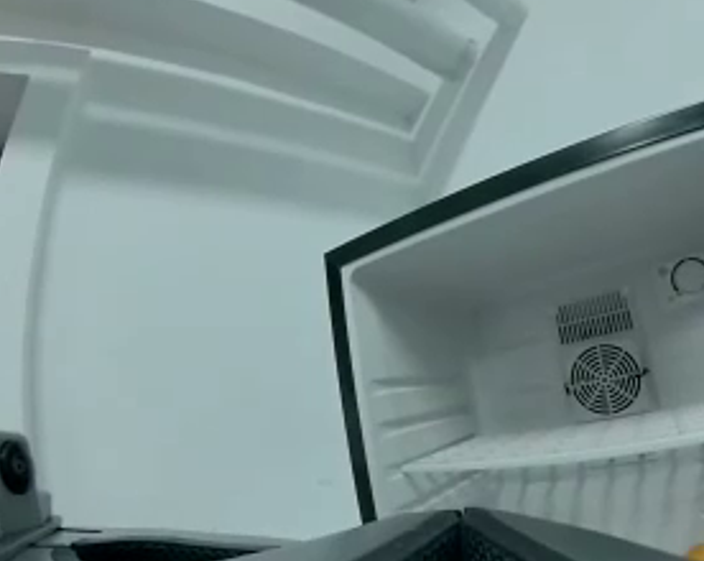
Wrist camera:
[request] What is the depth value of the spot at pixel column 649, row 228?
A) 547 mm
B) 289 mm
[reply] B
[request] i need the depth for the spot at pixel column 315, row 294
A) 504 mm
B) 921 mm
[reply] B
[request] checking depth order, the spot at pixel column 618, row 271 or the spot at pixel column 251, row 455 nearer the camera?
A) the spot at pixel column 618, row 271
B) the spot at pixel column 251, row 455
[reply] A
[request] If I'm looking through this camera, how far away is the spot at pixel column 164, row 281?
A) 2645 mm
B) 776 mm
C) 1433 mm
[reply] B
